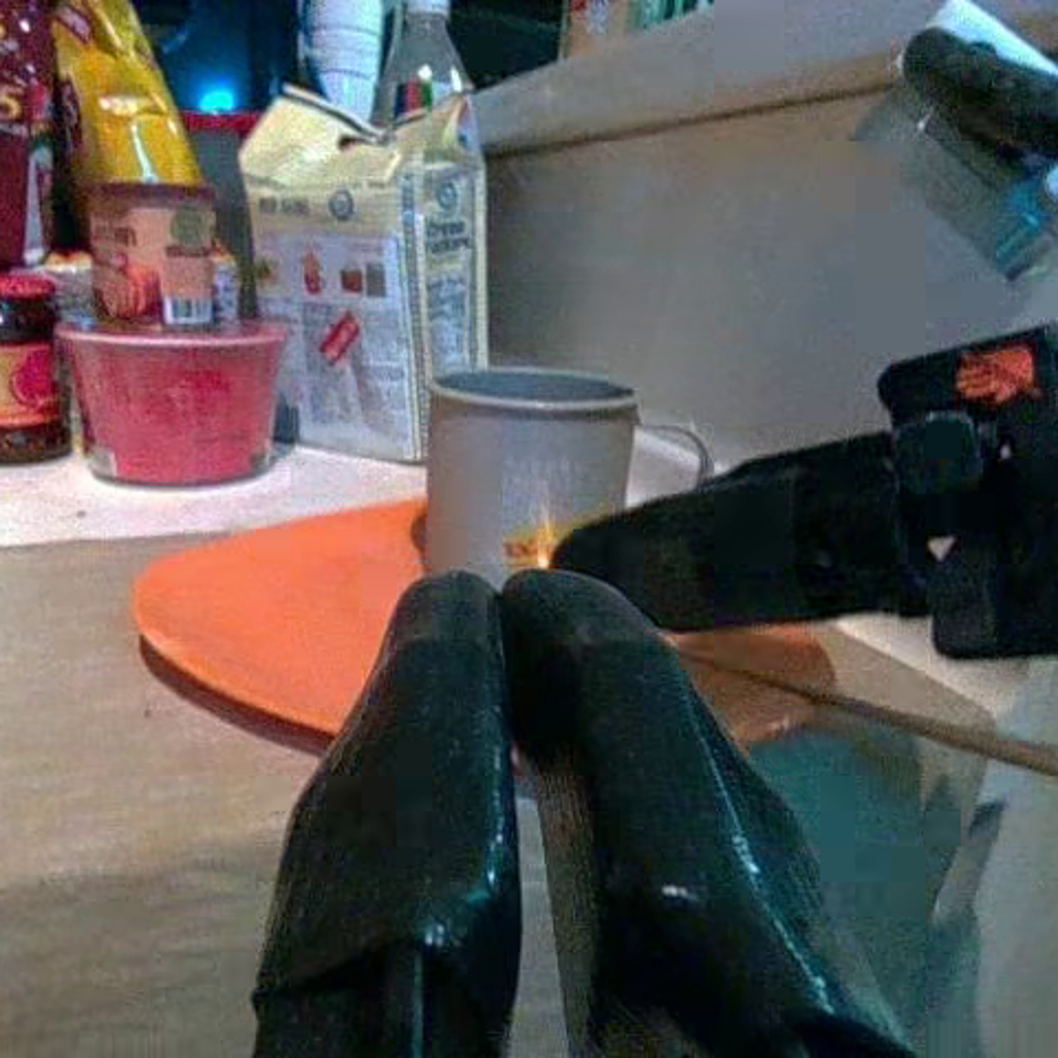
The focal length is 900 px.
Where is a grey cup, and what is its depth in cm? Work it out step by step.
Location: (527, 441)
Endpoints: (427, 474), (626, 480)
Size in the image = √((626 - 427)² + (480 - 474)²) = 199 px
Real size ≈ 7.0 cm
Distance from the camera = focal length × real size / size in the image = 900 × 7.0 / 199 = 31.7 cm
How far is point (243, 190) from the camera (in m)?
0.564
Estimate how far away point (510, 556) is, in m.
0.310
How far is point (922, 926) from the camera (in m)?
0.300
